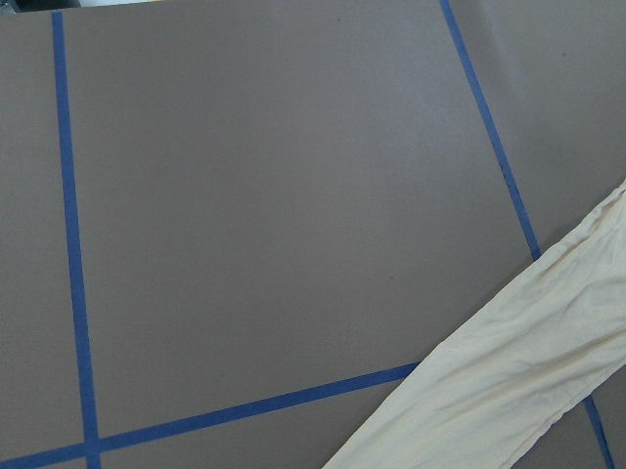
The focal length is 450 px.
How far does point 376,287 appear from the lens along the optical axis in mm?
396

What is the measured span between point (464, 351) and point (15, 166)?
1.354 feet

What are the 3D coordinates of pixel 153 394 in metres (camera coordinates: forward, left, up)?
(0.349, 0.123, -0.121)

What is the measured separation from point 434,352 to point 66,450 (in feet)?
0.964

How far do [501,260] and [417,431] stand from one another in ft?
0.562

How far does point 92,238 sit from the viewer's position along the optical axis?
1.235ft

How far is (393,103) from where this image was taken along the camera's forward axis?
454 millimetres

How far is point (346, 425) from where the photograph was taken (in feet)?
1.183

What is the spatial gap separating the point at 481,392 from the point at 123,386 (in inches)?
11.30

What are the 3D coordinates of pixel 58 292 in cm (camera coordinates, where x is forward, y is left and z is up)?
(36.1, 20.3, -4.4)

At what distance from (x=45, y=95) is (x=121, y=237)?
0.155 meters

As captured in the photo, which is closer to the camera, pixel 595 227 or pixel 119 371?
pixel 119 371

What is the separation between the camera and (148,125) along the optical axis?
0.412m

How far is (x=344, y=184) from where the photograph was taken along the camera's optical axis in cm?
42.1

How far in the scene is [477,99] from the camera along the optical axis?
469 mm

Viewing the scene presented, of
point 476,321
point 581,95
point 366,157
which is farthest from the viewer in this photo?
point 581,95

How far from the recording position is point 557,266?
421mm

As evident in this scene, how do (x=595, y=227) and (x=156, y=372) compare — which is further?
(x=595, y=227)

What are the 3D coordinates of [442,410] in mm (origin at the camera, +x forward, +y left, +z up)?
(370, -105, -141)

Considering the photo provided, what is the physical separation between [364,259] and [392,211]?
5.4 cm

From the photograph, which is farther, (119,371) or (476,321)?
(476,321)

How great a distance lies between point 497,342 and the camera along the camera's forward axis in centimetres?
39.2

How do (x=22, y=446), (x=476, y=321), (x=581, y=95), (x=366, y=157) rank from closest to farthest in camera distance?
(x=22, y=446)
(x=476, y=321)
(x=366, y=157)
(x=581, y=95)
